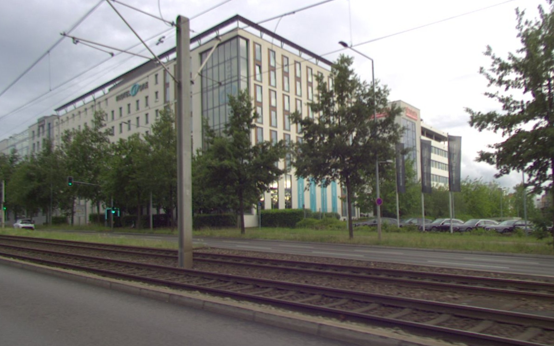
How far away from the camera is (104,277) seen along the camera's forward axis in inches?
464

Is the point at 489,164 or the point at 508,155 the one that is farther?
the point at 489,164

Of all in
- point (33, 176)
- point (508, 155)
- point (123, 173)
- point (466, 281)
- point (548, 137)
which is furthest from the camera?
point (33, 176)

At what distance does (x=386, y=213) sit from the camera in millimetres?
58201

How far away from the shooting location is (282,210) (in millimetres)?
62843

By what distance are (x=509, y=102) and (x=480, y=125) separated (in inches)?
68.7

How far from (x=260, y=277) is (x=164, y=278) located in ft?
8.24

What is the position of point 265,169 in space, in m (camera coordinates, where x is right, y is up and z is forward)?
(-0.81, 0.24, 37.15)

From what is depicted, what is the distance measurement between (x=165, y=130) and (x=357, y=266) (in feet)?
122

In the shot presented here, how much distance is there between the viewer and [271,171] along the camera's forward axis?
3736 centimetres

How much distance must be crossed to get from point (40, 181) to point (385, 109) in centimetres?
6591

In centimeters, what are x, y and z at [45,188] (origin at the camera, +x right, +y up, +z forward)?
(-3681, -254, 7846)

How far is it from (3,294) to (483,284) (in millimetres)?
9658

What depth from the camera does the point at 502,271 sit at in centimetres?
1294

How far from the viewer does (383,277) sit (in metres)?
11.6

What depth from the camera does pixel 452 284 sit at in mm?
10050

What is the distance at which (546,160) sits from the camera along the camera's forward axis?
2140 cm

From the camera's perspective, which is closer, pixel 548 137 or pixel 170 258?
pixel 170 258

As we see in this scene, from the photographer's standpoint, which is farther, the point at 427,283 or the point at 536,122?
the point at 536,122

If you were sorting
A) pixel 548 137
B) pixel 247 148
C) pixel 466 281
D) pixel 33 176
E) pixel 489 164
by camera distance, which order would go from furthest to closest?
pixel 33 176
pixel 247 148
pixel 489 164
pixel 548 137
pixel 466 281

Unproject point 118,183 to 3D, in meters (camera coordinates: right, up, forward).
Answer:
(-16.64, -1.18, 51.37)

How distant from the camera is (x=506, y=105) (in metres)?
22.7

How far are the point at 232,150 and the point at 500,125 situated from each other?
2174cm
